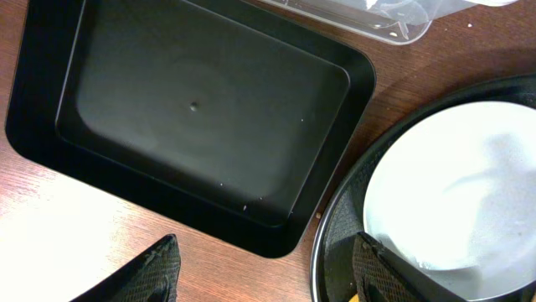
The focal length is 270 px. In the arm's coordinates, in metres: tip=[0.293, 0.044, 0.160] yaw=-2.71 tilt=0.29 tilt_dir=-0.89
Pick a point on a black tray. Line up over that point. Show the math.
Black tray: at (188, 101)
Going straight down, the gripper lands at: (280, 155)
Error right in the image ≈ -0.087 m
Error up in the image ≈ 0.050 m
Image right, in the arm's axes = (cos(yaw), sin(yaw)) = (cos(-2.71), sin(-2.71)) = (-0.908, -0.418)
Image up, in the arm's axes = (-sin(yaw), cos(yaw)) = (0.418, -0.908)
Move = error right · image right + error up · image up = -0.087 · (-0.908, -0.418) + 0.050 · (0.418, -0.908) = (0.100, -0.009) m
Target = tip + move = (0.293, 0.044) + (0.100, -0.009) = (0.393, 0.035) m
Distance to move = √(0.100² + (-0.009)²) = 0.100 m
Lined up before the move (within 0.02 m)? 0.100 ≥ 0.02, so no
